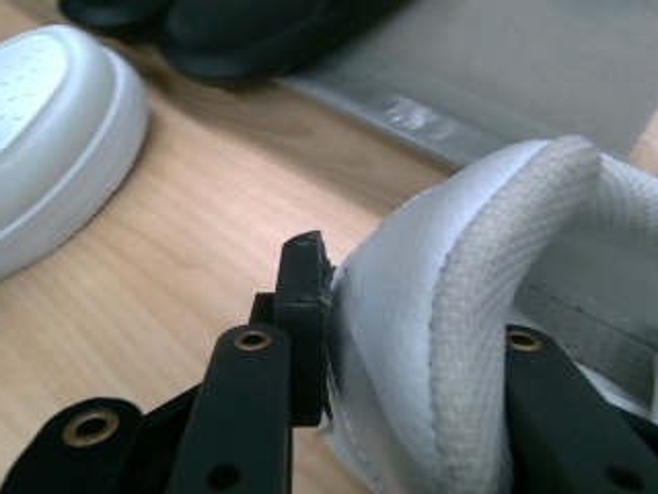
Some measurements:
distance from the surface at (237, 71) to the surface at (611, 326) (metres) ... 0.197
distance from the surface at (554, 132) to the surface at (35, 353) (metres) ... 0.272
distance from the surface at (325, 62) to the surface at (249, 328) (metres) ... 0.216
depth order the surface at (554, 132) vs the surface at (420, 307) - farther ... surface at (554, 132)
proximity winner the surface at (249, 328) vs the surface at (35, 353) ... surface at (249, 328)
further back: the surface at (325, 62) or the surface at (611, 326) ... surface at (325, 62)
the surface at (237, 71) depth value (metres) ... 0.227
